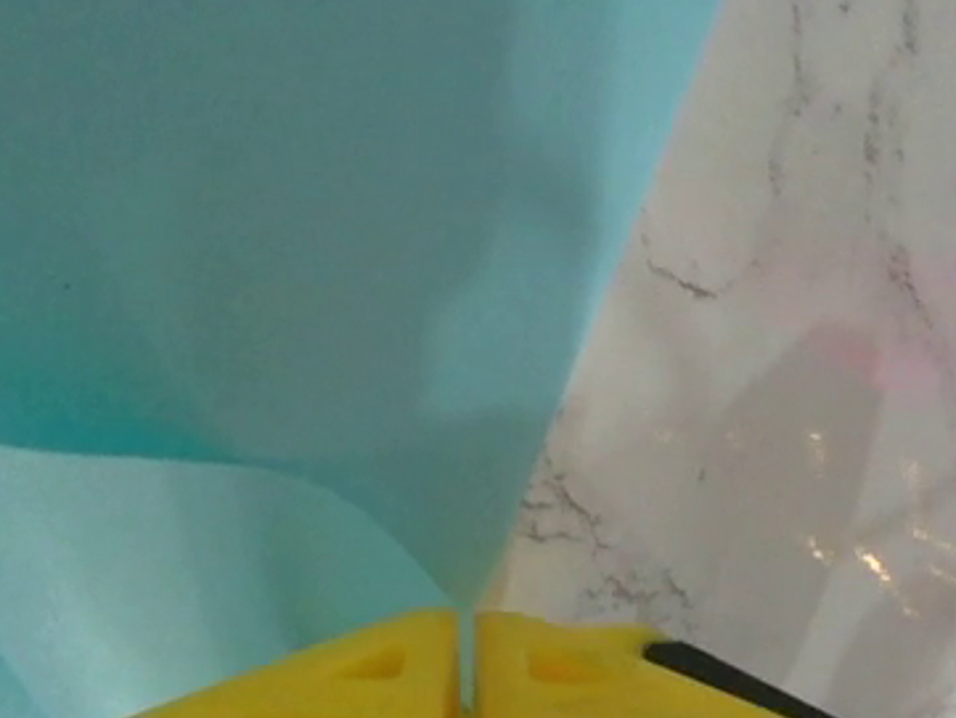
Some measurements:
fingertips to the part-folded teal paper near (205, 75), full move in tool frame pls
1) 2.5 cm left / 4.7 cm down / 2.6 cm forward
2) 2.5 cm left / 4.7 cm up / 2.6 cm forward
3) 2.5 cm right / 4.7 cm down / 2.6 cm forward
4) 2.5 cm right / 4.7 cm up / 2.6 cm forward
2)
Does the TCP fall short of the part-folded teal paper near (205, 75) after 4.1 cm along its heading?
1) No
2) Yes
1)
